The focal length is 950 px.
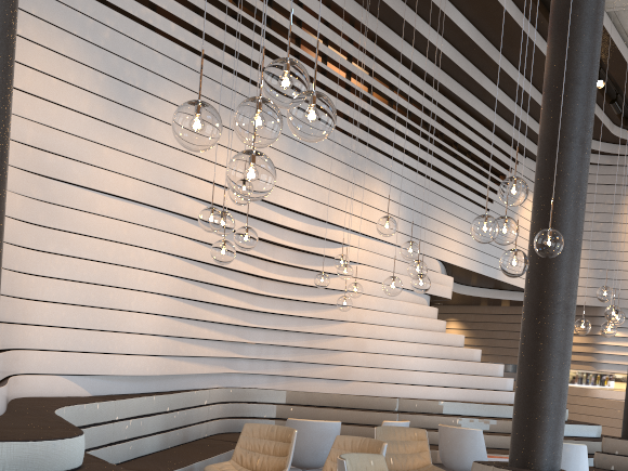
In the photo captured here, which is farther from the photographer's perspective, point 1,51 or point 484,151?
point 484,151

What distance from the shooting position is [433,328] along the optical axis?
1303cm

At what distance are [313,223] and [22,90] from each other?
4376mm

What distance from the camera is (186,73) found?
8707 mm

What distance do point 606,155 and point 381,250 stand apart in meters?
7.99

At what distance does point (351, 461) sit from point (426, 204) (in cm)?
772

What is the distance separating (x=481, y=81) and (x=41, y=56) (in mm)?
8304

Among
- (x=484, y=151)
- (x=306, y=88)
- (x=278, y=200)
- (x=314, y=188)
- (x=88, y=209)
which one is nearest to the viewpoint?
(x=306, y=88)

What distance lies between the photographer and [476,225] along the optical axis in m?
5.58

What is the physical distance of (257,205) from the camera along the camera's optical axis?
978cm

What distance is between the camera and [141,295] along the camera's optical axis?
8153mm

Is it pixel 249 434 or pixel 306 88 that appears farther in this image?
pixel 249 434

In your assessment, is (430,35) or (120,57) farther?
(430,35)

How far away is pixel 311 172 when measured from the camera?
10667 mm

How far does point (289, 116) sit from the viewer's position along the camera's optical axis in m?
3.30

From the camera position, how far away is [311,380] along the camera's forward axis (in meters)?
11.5

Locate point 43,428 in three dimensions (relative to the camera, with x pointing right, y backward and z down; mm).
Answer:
(-1410, -4941, 998)

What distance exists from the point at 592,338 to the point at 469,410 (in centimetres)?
771

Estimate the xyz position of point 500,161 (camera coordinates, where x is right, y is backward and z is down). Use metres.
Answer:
(3.19, -16.64, -1.24)

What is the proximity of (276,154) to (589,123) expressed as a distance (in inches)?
155

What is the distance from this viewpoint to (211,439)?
10170 mm

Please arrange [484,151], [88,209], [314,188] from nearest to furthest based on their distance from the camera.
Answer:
[88,209] < [314,188] < [484,151]

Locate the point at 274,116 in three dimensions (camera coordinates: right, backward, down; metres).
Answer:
(-0.13, -3.29, -0.39)
